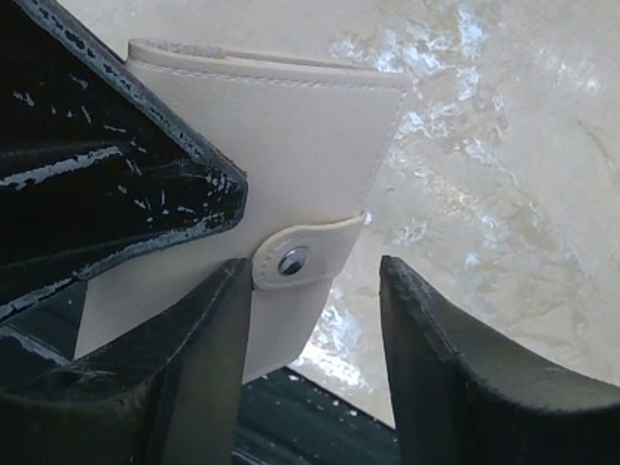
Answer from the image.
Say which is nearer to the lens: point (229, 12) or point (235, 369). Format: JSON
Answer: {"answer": "point (235, 369)"}
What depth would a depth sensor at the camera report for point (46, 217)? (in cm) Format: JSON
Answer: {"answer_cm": 9.7}
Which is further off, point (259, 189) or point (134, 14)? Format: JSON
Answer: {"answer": "point (134, 14)"}
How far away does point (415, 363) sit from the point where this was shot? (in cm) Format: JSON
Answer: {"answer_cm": 9.5}
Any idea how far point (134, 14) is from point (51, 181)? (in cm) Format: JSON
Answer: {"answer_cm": 26.7}
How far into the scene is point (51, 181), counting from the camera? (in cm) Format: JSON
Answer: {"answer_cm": 9.4}
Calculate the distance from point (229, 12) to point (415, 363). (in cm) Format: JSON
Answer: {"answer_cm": 28.8}
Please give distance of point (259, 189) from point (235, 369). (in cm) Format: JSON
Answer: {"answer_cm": 4.1}
